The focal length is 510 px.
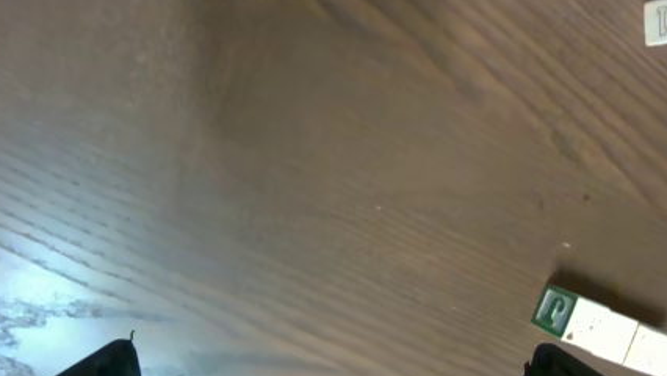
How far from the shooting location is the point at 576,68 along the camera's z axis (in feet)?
1.087

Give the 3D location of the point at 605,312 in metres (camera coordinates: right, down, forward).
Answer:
(0.175, 0.080, 0.324)

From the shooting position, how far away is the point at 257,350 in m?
0.286

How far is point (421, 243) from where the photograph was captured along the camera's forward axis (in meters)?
0.311

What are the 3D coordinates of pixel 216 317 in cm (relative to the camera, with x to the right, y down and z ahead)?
(-6.3, 7.0, 27.6)

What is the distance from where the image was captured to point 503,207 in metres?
0.327

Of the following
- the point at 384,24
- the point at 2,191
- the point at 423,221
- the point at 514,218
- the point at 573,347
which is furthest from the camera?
the point at 573,347

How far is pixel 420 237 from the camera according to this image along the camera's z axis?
310 mm

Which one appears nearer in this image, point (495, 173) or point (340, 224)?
point (340, 224)

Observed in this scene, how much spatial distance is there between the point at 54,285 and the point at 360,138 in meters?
0.176

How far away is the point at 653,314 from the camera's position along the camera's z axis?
38.2cm

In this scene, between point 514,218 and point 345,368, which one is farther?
point 514,218

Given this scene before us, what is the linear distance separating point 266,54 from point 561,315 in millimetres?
244

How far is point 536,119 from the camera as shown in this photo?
0.327 metres

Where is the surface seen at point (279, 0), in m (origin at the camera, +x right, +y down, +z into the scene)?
(-0.028, -0.098, 0.267)

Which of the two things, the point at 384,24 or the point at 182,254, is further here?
the point at 384,24

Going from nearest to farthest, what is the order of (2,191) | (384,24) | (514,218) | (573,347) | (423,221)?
(2,191) < (384,24) < (423,221) < (514,218) < (573,347)

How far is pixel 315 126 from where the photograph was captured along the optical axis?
28.1 centimetres

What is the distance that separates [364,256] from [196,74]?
0.138 metres

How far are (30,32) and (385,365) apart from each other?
0.862 ft

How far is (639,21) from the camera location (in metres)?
0.342

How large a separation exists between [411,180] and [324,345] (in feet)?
0.359

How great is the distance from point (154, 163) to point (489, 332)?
23.5 centimetres
